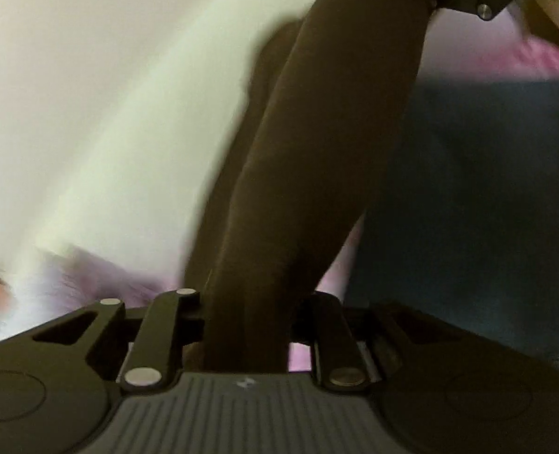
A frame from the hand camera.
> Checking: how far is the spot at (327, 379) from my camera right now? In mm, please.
66
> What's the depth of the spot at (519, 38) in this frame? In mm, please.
257
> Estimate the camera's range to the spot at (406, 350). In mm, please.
72
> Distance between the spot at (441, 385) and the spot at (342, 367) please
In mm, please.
22
